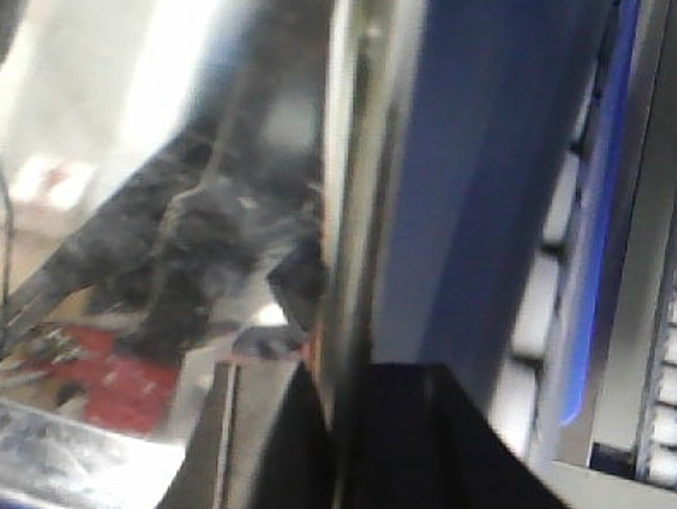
Operator: depth of the spot at x=107, y=168
(Unit: mm) Answer in JSON.
Robot: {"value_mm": 234}
Operator: depth of the spot at x=425, y=153
(Unit: mm) Answer in JSON.
Robot: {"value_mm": 279}
Operator: depth of the spot at x=144, y=227
(Unit: mm) Answer in JSON.
Robot: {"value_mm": 235}
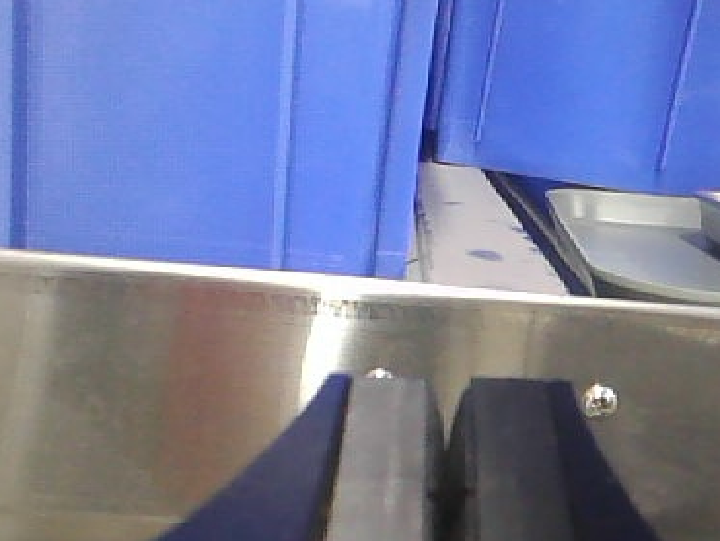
Operator: depth of the spot at x=353, y=261
(Unit: mm) Answer in JSON.
Robot: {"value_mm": 280}
Operator: depth of the spot at x=594, y=22
(Unit: mm) Answer in JSON.
Robot: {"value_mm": 494}
Operator: depth of the spot at x=419, y=440
(Unit: mm) Answer in JSON.
Robot: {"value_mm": 105}
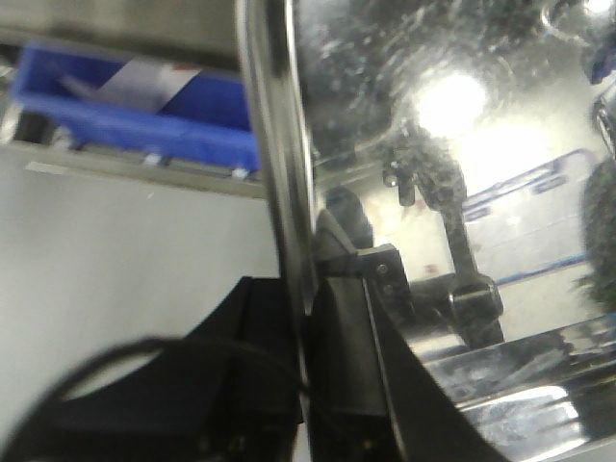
Operator: depth of the silver tray at x=462, y=145
(Unit: mm) Answer in JSON.
Robot: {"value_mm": 148}
Operator: depth of the spot at x=528, y=427
(Unit: mm) Answer in JSON.
Robot: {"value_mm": 195}
Operator: depth of the spot at x=525, y=104
(Unit: mm) Answer in JSON.
Robot: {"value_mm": 148}
